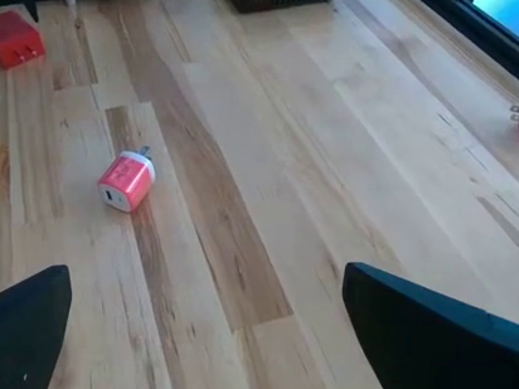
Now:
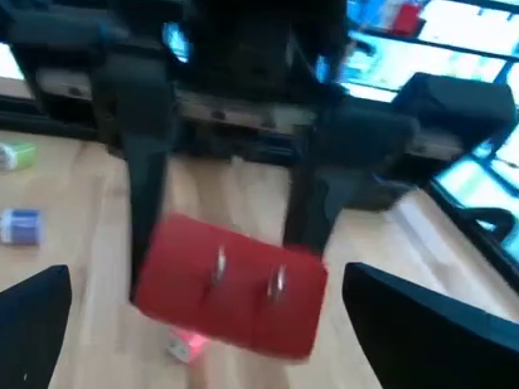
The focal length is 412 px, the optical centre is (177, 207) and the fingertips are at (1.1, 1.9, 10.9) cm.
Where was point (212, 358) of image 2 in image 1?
[155, 198]
